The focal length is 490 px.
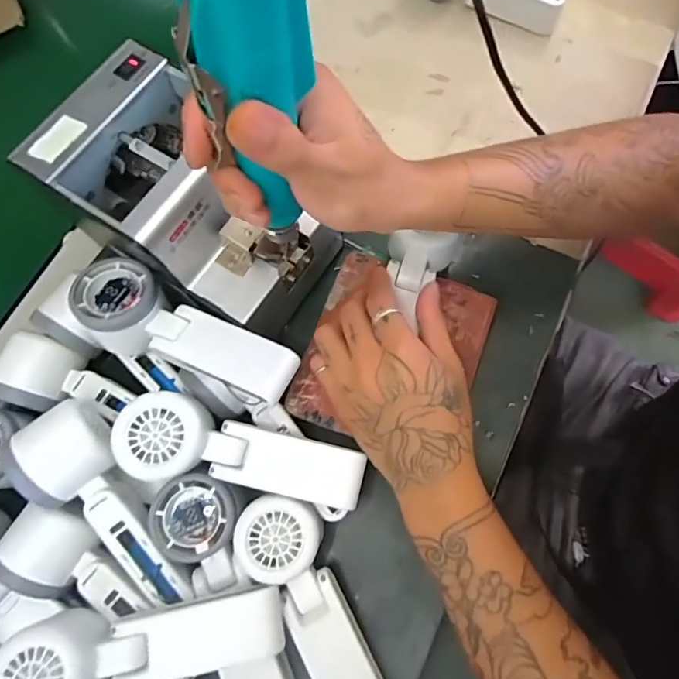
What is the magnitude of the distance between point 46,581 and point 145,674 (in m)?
0.099

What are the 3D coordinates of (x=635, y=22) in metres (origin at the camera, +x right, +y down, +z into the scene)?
(0.325, -0.349, 0.508)

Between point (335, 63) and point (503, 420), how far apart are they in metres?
0.404

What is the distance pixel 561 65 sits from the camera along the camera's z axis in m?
0.495

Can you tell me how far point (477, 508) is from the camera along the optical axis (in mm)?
313

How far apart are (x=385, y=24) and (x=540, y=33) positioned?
0.564 feet

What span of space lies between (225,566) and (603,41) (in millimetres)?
619

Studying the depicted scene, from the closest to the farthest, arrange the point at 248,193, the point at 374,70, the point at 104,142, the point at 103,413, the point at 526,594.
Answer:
the point at 248,193
the point at 526,594
the point at 104,142
the point at 103,413
the point at 374,70

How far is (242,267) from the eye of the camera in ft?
1.223

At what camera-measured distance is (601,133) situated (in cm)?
32.3

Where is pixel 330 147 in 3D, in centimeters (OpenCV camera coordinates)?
(-0.4, -9.5, 24.1)

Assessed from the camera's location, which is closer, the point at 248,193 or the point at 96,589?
the point at 248,193

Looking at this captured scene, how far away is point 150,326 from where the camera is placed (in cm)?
37.0

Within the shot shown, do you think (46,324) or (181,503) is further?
(46,324)

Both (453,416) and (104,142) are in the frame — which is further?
(104,142)

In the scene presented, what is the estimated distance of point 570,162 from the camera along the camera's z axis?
12.44 inches

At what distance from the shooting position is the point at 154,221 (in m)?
0.319

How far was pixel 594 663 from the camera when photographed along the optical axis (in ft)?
0.960

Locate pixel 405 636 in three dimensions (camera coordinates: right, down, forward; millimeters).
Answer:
(50, 221, 376)

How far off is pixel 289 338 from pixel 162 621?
22.1 centimetres

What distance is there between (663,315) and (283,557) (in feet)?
3.821

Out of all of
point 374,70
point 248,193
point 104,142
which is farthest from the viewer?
point 374,70

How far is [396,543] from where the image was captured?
392 millimetres
